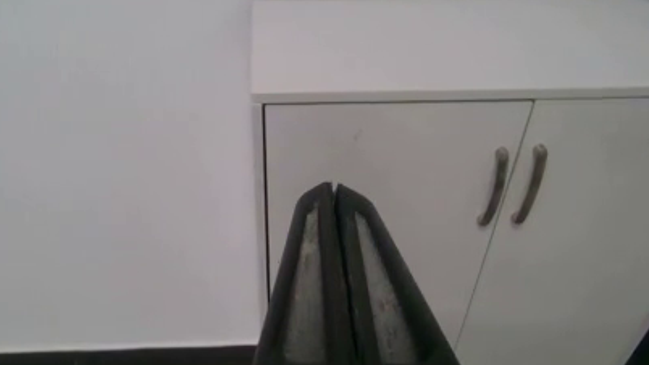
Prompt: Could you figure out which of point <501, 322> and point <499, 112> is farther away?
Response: point <501, 322>

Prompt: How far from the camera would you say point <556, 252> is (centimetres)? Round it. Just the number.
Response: 57

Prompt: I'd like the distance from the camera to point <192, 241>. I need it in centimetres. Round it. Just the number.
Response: 84

